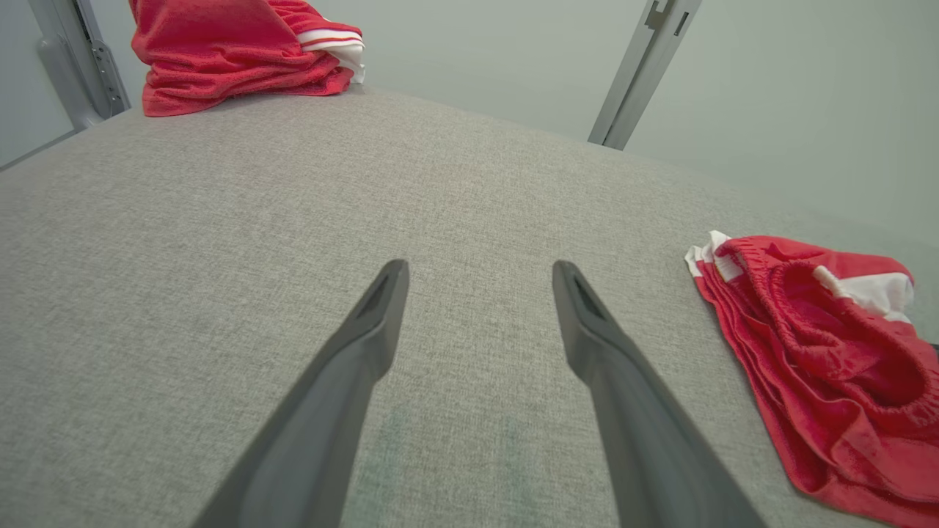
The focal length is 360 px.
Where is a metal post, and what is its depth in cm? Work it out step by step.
Position in the image: (638, 74)
Opposite edges: (622, 59), (661, 78)
Apparent size = √((661 − 622)² + (78 − 59)²) = 43 px
Real size ≈ 7.7 cm
Distance from the camera = focal length × real size ÷ apparent size = 360 × 7.7 ÷ 43 = 64.5 cm
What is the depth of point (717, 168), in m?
0.698
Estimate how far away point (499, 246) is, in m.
0.223
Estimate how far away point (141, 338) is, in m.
0.145
